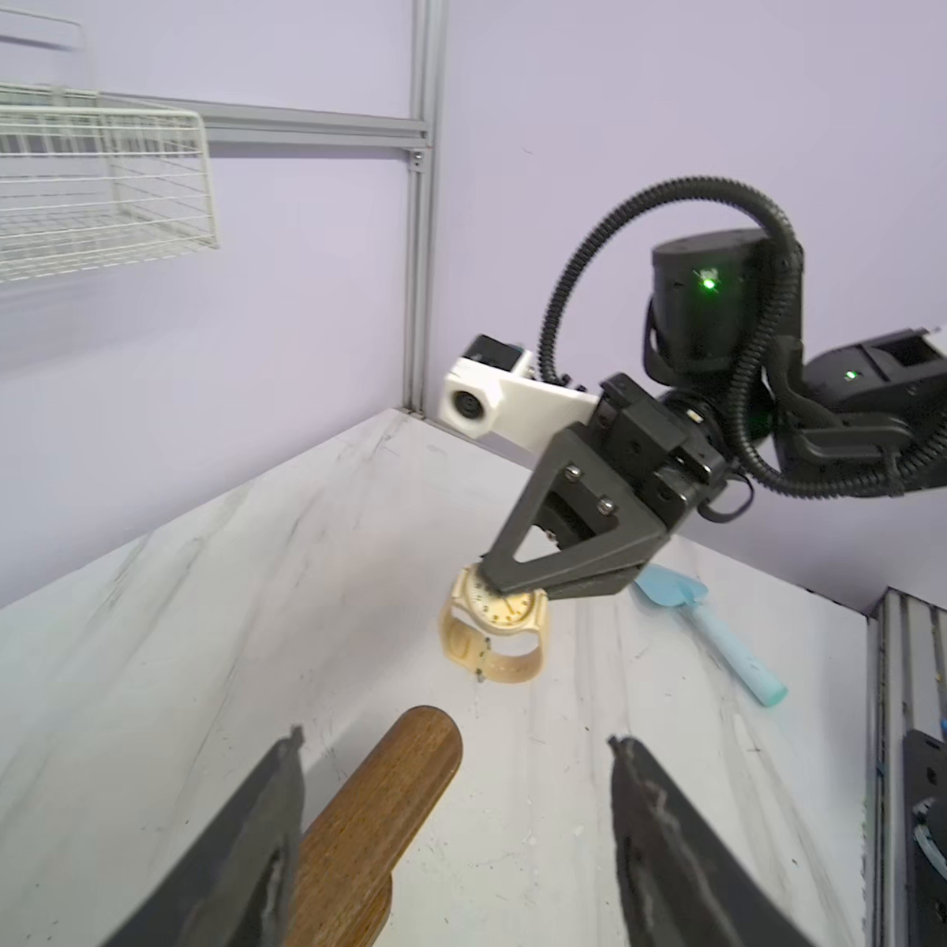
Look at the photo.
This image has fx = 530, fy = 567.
Along the tool axis, the cream watch at (492, 626) sits beyond the tool tip by 0.11 metres.
